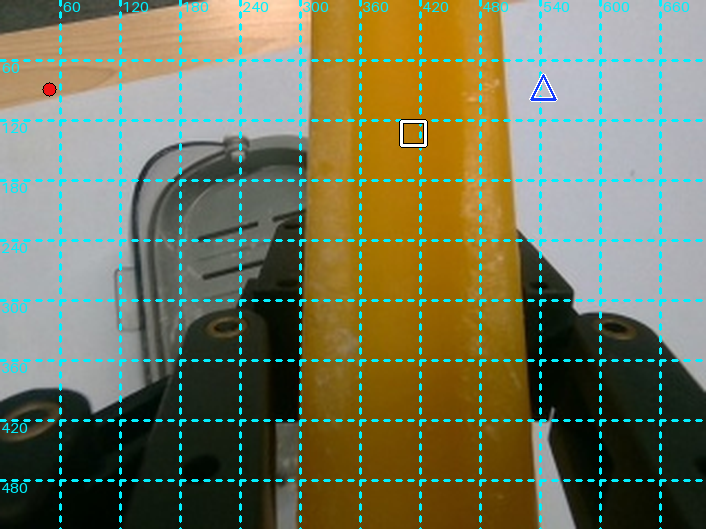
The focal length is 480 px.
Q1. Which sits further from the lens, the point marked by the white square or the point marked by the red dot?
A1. the point marked by the red dot

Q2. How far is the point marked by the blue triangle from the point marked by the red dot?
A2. 27.5 cm

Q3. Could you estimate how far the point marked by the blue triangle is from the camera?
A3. 28.0 cm

